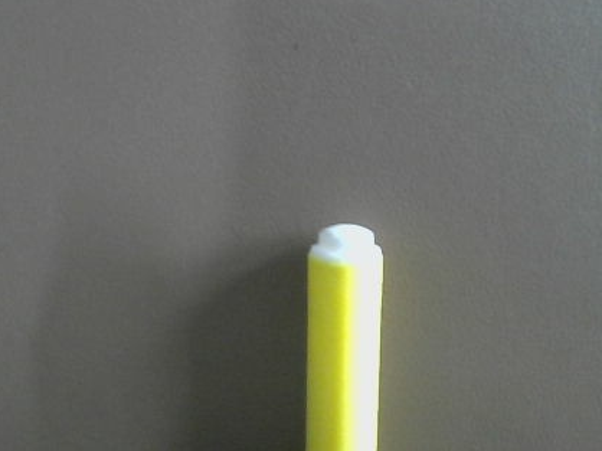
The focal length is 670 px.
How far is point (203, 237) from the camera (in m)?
0.15
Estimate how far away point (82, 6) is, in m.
0.15
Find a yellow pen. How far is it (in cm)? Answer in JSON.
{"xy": [346, 260], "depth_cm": 13.9}
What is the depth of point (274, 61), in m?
0.15
